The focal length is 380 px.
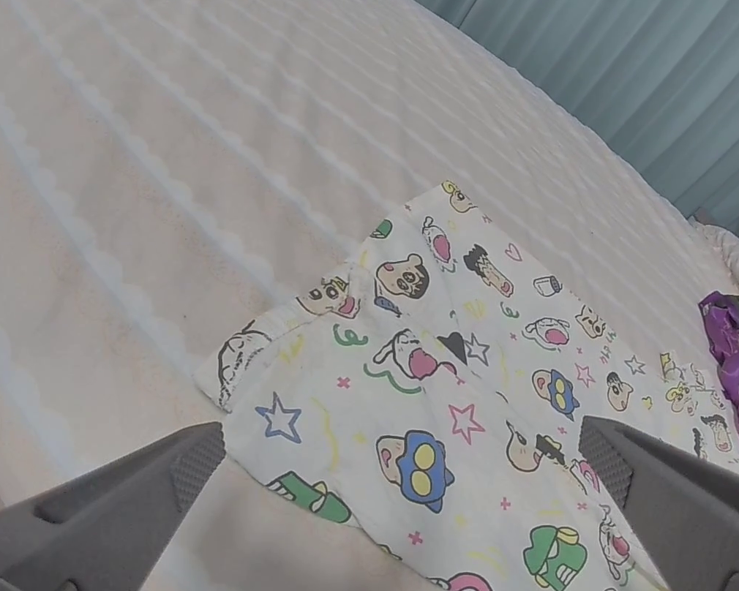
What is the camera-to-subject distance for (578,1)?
40.76 inches

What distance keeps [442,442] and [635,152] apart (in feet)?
5.376

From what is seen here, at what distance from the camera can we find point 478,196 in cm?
44.3

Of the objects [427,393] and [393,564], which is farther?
[427,393]

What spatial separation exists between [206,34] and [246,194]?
29.2cm

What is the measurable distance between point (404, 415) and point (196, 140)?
0.270 meters

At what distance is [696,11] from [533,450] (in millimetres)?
1664

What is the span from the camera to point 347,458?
0.193 m

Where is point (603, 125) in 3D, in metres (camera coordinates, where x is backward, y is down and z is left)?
(-1.279, -0.678, -0.958)

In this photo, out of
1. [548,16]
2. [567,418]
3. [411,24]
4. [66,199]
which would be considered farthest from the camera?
[548,16]

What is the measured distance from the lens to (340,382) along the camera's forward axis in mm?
215

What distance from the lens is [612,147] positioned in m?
1.317

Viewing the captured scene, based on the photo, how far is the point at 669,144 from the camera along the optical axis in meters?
1.190

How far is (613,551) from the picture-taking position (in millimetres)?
225

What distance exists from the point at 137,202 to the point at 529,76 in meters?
1.575

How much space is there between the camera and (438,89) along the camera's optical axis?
0.608m

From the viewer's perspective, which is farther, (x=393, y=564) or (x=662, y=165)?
(x=662, y=165)

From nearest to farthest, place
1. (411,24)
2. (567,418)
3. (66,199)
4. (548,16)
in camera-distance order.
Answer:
(66,199) → (567,418) → (411,24) → (548,16)

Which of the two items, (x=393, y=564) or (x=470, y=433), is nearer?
(x=393, y=564)

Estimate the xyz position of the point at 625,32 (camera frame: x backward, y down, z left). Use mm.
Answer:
(-1022, -970, -965)

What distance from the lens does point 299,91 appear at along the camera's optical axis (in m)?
0.405

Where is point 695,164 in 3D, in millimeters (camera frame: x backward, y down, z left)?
(-1180, -505, -1355)

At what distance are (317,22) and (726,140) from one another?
1.621 m
